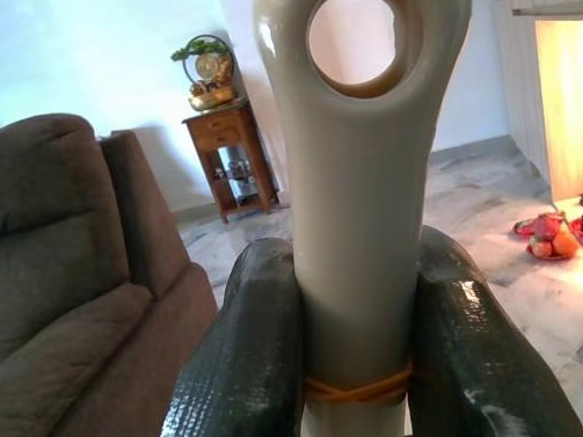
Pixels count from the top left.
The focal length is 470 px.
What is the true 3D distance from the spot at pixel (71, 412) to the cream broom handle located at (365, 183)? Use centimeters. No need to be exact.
96cm

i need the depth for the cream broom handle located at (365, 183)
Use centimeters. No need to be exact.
6cm

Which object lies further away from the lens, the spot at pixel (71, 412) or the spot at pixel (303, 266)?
the spot at pixel (71, 412)

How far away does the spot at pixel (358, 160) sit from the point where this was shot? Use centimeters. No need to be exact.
6cm

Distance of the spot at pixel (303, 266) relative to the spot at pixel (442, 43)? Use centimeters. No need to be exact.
4cm

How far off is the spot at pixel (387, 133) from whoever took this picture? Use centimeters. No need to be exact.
6cm

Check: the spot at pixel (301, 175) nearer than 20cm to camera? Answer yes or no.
yes

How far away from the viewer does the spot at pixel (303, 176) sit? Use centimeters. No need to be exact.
7cm

